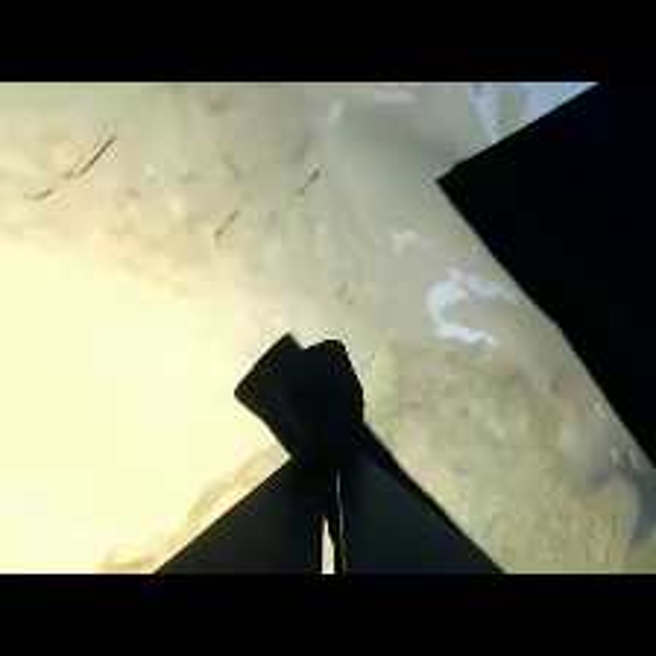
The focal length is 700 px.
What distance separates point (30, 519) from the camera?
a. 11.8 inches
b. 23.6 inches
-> a
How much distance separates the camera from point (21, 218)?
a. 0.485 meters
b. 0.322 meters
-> b
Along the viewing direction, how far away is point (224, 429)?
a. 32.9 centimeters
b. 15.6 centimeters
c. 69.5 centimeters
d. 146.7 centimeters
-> a
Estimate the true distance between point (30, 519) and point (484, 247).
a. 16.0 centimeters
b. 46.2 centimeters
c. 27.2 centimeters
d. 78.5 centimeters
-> c
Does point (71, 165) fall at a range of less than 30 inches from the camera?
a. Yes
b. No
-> a
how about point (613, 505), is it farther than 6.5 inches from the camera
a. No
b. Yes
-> b
